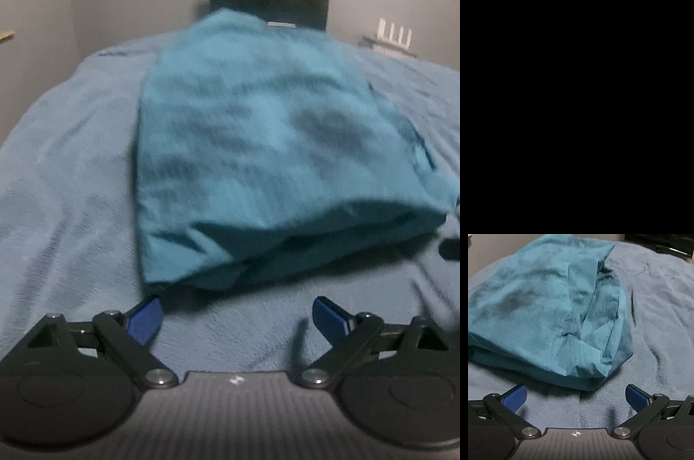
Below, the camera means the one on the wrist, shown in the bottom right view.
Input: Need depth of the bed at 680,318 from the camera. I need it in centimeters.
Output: Roughly 36.8cm.
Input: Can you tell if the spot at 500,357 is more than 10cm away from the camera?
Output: Yes.
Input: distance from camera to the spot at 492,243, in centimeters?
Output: I'd estimate 135.9cm.
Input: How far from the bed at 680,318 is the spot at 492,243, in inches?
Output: It comes to 79.7in.
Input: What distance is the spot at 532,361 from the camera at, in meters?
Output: It's 0.194m away.
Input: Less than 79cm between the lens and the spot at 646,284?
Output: Yes.
